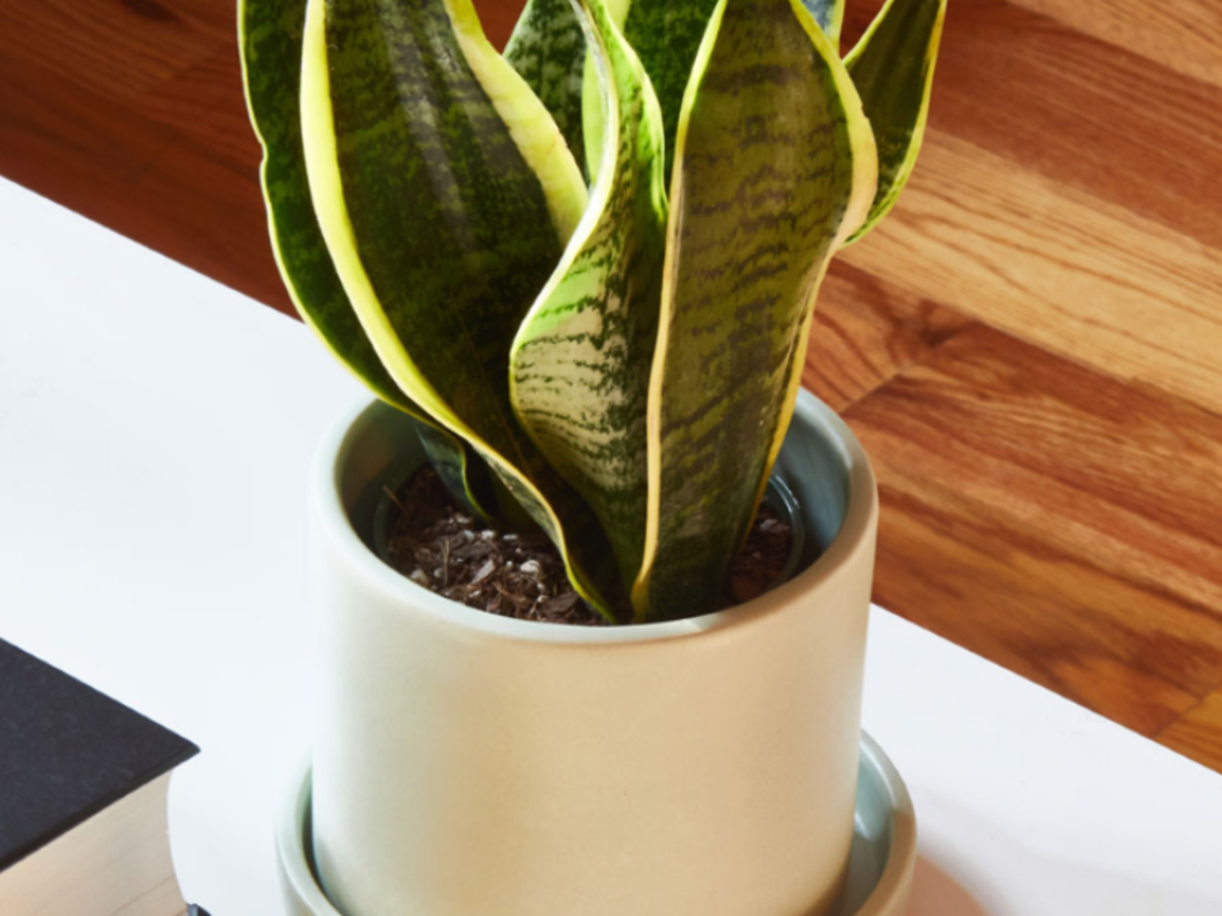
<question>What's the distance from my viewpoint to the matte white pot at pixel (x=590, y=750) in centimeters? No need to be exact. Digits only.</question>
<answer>80</answer>
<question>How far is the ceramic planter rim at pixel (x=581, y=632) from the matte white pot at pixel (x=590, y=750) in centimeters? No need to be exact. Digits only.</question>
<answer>3</answer>
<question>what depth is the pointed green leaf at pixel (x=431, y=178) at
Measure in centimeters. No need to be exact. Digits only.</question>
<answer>81</answer>
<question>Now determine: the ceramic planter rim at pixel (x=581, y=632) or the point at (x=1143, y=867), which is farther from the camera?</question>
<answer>point at (x=1143, y=867)</answer>
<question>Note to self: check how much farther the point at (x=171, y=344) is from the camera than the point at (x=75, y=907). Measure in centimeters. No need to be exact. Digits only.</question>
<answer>27</answer>
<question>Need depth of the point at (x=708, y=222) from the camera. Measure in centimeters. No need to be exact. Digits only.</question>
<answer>75</answer>
